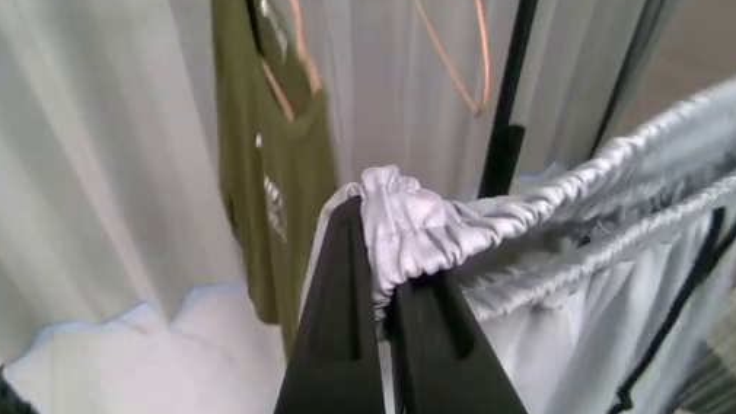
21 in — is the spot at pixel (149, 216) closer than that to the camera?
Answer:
no
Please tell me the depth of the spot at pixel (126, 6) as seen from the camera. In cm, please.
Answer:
86.5 cm
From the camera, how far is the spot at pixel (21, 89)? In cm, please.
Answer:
85.9 cm
